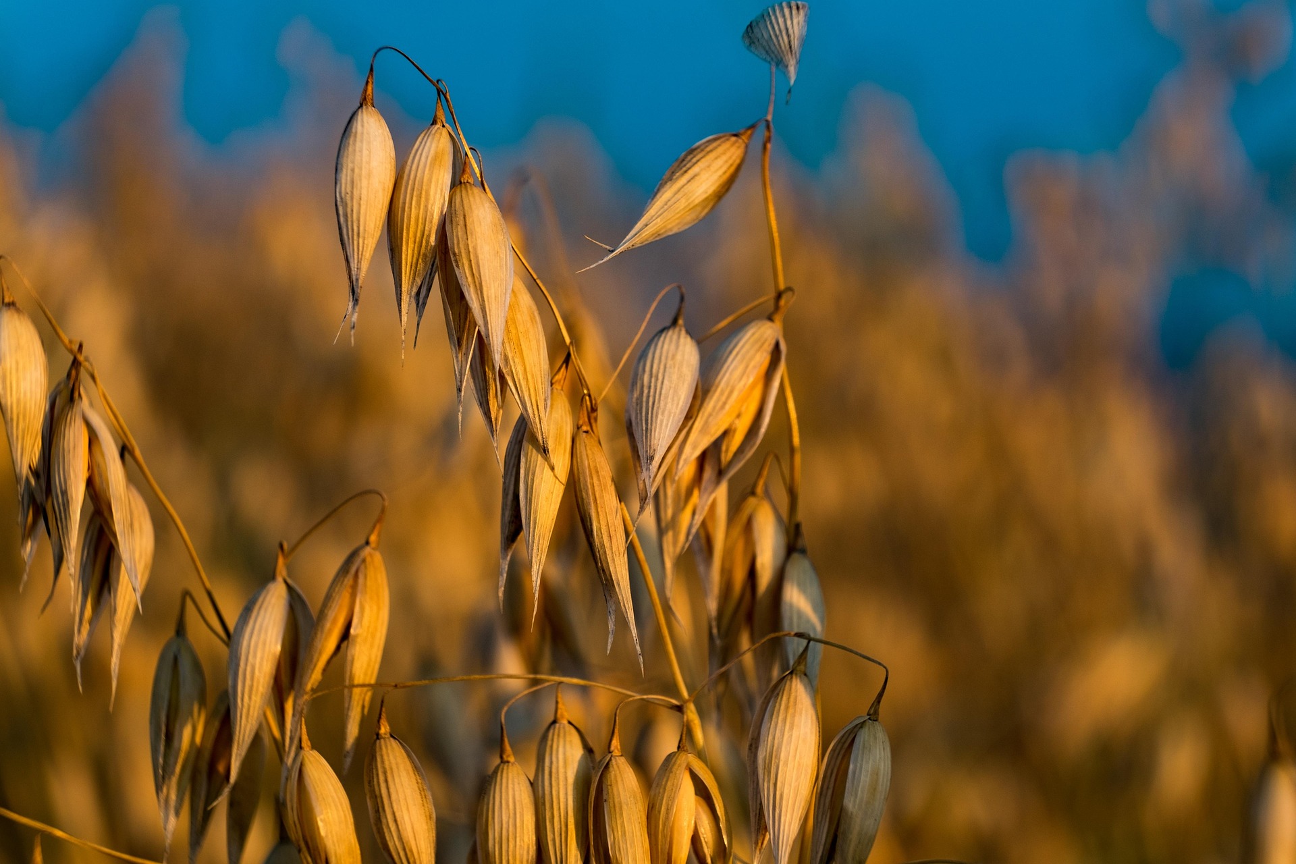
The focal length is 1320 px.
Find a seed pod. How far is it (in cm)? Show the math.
Pixel: (603, 521)
Edge pixels: (582, 399), (642, 666)
Size in the image = sqrt((642 - 582)^2 + (666 - 399)^2) = 274 px
True size: about 2.5 cm
Distance = focal length * true size / size in the image = 1320 * 2.5 / 274 = 12.0 cm
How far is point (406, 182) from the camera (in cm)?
12.1
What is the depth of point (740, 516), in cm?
14.9
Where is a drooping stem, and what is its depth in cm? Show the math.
Pixel: (494, 678)
Edge pixels: (308, 693), (678, 701)
Size in the image = sqrt((678 - 308)^2 + (701 - 693)^2) = 370 px
True size: about 3.3 cm
Distance = focal length * true size / size in the image = 1320 * 3.3 / 370 = 11.8 cm
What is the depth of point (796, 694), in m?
0.12
